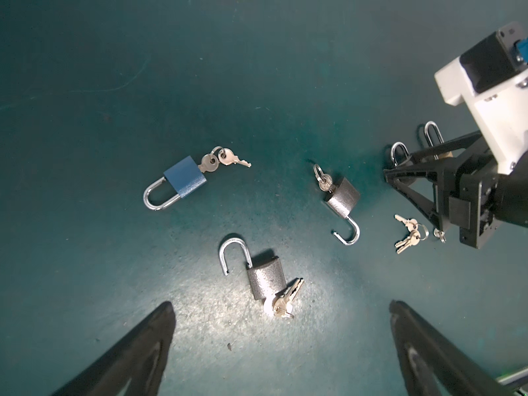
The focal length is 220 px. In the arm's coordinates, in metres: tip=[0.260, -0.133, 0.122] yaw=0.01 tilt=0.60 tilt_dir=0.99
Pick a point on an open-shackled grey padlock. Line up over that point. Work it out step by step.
Open-shackled grey padlock: at (266, 280)
Going straight down, the gripper lands at: (233, 252)
Gap right in the image ≈ 0.028 m
Gap up in the image ≈ -0.023 m
Image right, in the arm's axes = (cos(yaw), sin(yaw)) = (cos(0.01), sin(0.01)) = (1.000, 0.010)
Image up, in the arm's axes = (-sin(yaw), cos(yaw)) = (-0.010, 1.000)
Move = gap right * image right + gap up * image up = 0.028 * (1.000, 0.010) + (-0.023) * (-0.010, 1.000) = (0.028, -0.023) m
Target = tip + move = (0.260, -0.133) + (0.028, -0.023) = (0.288, -0.156) m
Distance to move = sqrt(0.028^2 + (-0.023)^2) = 0.036 m
Already lined up (within 0.02 m)? 0.036 >= 0.02, so no
